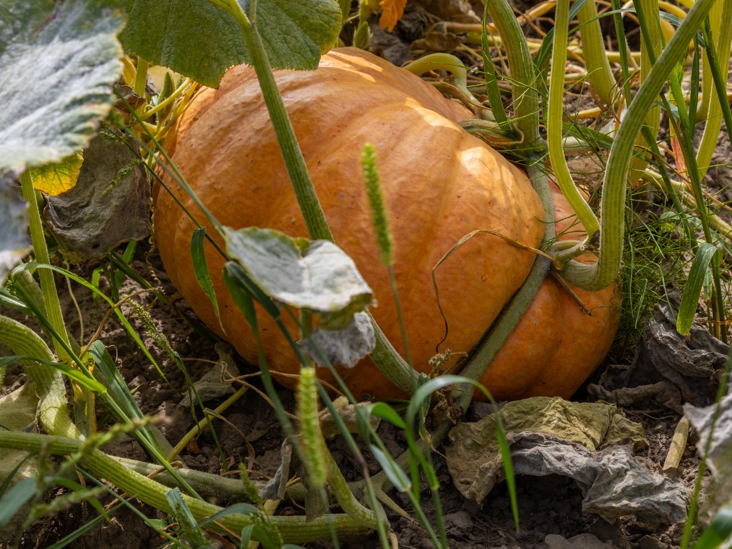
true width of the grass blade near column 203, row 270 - 1.1 centimetres.
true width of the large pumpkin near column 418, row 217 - 27.4 centimetres.
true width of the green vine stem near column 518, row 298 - 1.5 centimetres.
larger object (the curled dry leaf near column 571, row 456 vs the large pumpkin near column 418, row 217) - The large pumpkin.
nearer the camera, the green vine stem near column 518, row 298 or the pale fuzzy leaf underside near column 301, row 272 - The pale fuzzy leaf underside.
